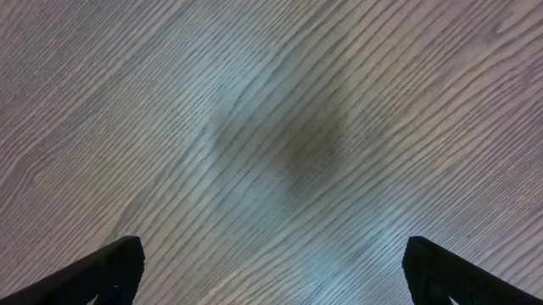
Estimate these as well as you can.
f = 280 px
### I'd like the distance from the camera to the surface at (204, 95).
25.1 cm from the camera.

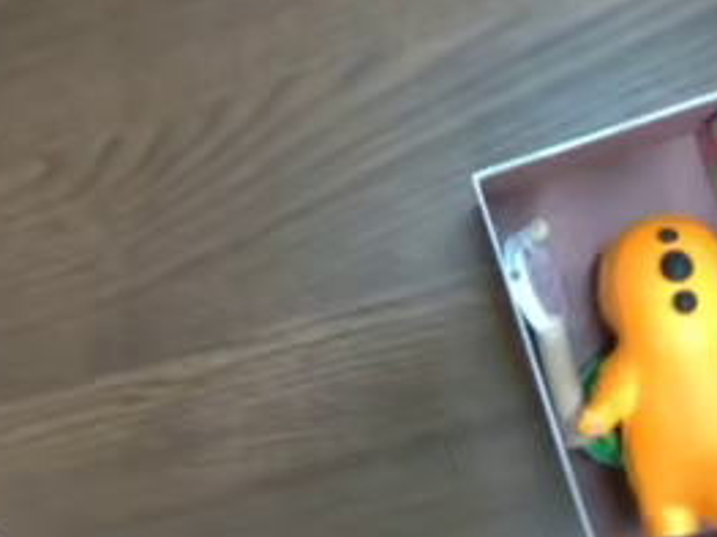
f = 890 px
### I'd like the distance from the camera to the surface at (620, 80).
43.2 cm from the camera.

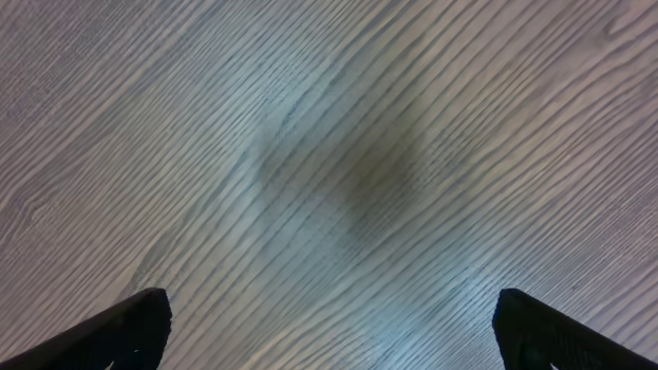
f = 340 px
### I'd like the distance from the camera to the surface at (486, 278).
27.1 cm from the camera.

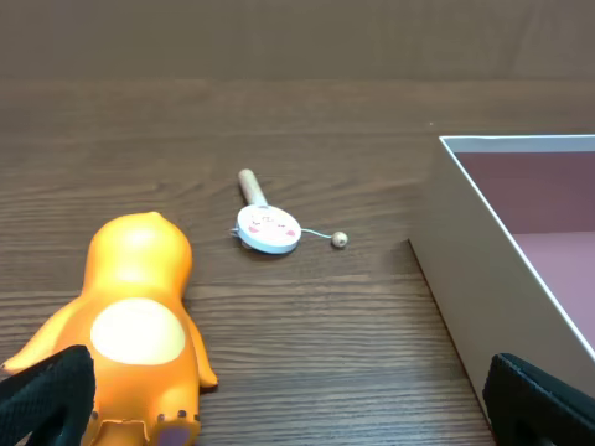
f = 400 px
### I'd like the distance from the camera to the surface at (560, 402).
7.1 cm from the camera.

